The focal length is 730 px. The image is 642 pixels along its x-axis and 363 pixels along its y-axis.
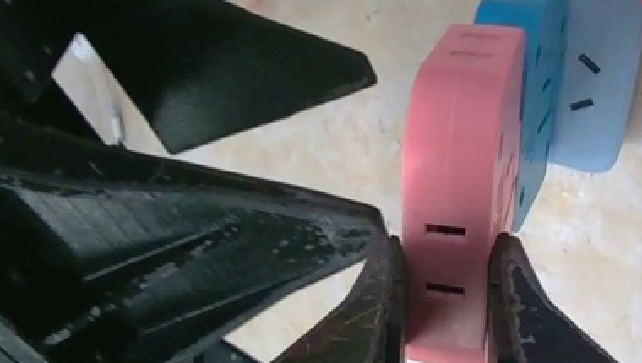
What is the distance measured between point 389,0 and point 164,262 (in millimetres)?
179

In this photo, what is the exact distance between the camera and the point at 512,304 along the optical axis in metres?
0.101

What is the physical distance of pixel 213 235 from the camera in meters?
0.175

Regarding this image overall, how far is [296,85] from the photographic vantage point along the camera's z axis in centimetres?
24.9

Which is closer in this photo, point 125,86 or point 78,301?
point 78,301

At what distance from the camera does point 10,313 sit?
170mm

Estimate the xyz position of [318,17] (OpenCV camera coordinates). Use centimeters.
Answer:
(0.0, -7.8, 35.1)

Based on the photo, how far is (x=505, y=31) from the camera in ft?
0.459

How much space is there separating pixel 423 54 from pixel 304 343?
22.9 cm

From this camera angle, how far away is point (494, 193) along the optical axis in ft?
0.409

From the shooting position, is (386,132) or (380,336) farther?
(386,132)

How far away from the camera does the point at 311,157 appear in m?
0.385

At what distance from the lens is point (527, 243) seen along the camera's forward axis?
28.9cm

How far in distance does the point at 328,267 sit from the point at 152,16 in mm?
102

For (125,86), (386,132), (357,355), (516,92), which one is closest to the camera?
(357,355)

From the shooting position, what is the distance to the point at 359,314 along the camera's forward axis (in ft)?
0.334

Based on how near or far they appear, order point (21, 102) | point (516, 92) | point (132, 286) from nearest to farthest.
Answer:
point (516, 92) < point (132, 286) < point (21, 102)

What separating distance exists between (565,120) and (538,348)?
15.1 centimetres

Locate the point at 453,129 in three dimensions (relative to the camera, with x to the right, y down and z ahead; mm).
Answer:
(22, -9, 121)

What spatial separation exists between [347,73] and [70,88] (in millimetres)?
382

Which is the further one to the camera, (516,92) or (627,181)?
(627,181)

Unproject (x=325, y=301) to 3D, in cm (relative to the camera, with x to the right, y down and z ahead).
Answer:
(0.4, 6.5, 41.1)

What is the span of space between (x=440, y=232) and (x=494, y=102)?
1.02 inches
